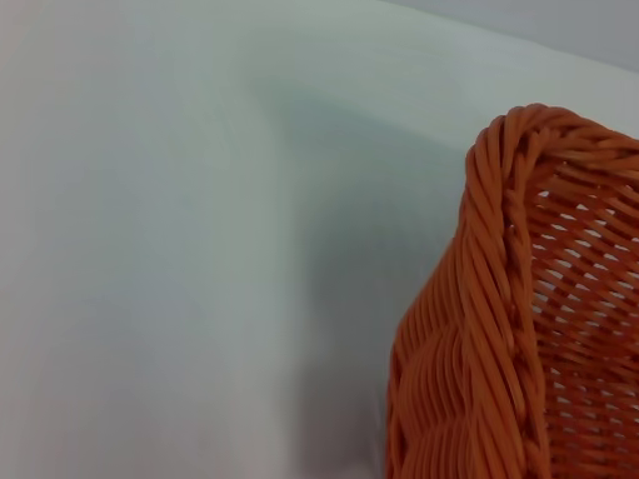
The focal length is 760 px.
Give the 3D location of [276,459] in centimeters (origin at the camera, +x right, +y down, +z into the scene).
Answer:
(-1.4, 7.1, 24.8)

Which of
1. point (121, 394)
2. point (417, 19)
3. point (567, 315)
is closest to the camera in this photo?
point (121, 394)

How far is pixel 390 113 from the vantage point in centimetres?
36.4

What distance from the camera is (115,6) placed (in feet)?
1.00

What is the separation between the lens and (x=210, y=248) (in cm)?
27.4

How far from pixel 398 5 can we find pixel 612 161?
19.2 cm

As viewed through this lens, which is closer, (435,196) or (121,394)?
(121,394)

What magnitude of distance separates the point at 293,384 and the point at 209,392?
1.26 inches

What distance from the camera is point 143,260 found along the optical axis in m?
0.26

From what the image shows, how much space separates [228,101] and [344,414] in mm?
134

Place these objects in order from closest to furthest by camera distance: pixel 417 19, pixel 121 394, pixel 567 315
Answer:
pixel 121 394, pixel 567 315, pixel 417 19

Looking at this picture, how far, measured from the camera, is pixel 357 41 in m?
0.38

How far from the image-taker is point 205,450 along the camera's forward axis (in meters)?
0.24

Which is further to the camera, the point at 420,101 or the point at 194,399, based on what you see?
the point at 420,101

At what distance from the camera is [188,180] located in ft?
0.93

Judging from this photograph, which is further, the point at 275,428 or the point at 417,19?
the point at 417,19

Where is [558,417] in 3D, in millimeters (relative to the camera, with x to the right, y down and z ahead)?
(89, 67, 294)

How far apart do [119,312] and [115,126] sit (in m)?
0.07

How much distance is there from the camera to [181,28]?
0.32 m

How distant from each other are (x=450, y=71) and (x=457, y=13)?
43mm

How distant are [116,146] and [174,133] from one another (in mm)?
25

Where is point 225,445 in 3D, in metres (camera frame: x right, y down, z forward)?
(-0.030, 0.065, 0.241)

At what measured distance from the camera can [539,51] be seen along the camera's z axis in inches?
18.22
